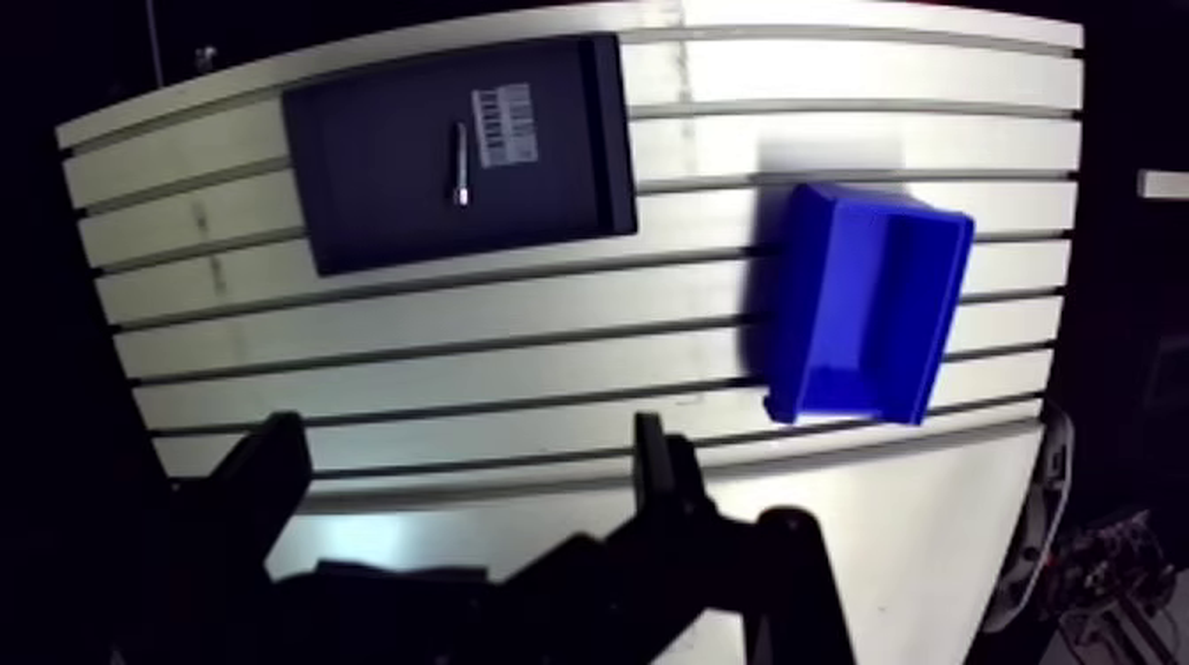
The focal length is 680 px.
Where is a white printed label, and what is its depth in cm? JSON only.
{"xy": [505, 128], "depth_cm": 40.5}
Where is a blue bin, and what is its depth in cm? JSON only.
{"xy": [876, 250], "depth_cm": 45.1}
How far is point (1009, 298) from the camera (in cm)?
47.7
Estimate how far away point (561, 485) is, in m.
0.522
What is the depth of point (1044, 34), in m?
0.381
